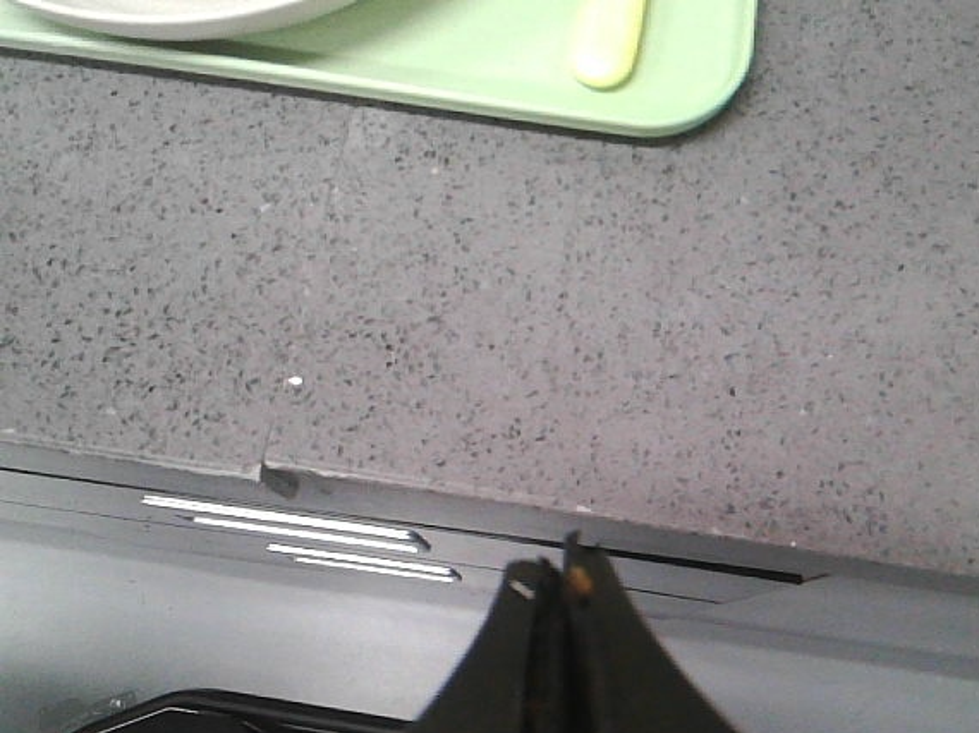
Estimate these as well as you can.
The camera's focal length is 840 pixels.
Judging by eye, the light green tray at <459, 55> is 29.2 cm from the camera.
The lateral and vertical move bringing the gripper in line with the light green tray at <459, 55> is 3.4 cm left and 7.7 cm up.
